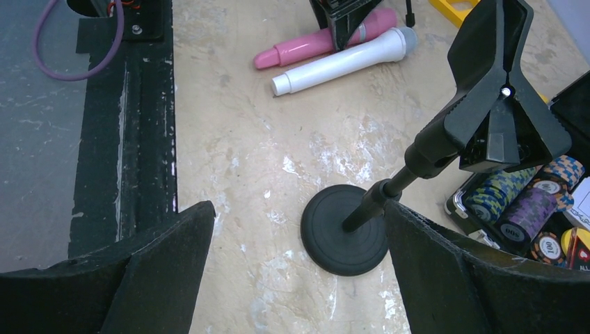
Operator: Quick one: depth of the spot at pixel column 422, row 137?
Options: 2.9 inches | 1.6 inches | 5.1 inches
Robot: 5.1 inches
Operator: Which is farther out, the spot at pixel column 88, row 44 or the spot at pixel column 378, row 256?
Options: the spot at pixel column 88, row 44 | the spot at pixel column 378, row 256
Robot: the spot at pixel column 88, row 44
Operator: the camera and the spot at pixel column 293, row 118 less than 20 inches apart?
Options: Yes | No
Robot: Yes
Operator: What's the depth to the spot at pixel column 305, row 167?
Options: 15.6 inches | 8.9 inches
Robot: 15.6 inches
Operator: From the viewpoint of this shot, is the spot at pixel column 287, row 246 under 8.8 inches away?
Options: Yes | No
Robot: No
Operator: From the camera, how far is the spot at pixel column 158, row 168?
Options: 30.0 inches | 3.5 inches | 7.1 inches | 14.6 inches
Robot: 14.6 inches
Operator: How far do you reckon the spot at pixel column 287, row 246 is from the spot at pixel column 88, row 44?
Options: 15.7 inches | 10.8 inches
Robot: 15.7 inches
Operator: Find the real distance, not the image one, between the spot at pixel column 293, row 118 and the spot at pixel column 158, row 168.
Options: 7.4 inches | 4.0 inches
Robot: 7.4 inches
